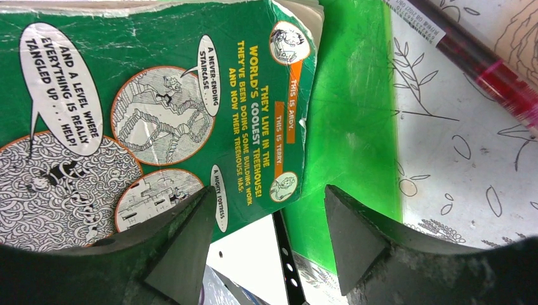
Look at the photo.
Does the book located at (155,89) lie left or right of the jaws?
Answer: left
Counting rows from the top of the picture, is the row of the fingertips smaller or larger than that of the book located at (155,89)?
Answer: larger
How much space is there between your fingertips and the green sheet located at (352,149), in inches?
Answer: approx. 2.0 inches
